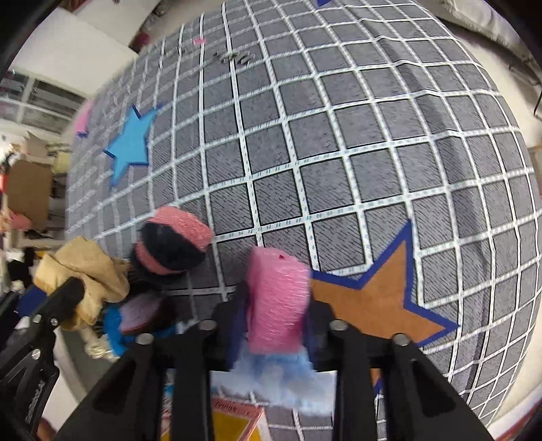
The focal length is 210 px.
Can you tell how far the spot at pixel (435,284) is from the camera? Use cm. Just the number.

12.9

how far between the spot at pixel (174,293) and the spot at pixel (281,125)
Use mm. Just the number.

198

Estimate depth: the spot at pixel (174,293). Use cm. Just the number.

20.0

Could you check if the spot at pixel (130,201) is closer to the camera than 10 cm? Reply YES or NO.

NO.

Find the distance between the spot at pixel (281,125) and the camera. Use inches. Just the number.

6.6

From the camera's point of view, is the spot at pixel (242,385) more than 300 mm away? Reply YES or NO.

NO.

